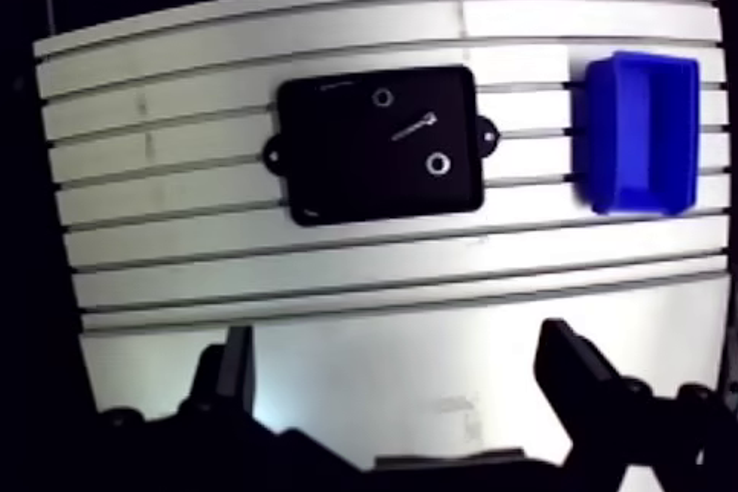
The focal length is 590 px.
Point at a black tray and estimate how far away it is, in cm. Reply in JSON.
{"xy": [338, 182], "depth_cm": 59.4}
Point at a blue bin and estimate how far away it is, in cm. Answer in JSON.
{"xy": [599, 136], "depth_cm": 53.3}
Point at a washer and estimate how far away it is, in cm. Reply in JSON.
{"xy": [437, 167], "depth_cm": 58.2}
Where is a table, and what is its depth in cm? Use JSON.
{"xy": [187, 251], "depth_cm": 63.9}
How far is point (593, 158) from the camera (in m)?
0.557
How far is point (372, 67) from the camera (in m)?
0.571
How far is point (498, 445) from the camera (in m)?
0.652
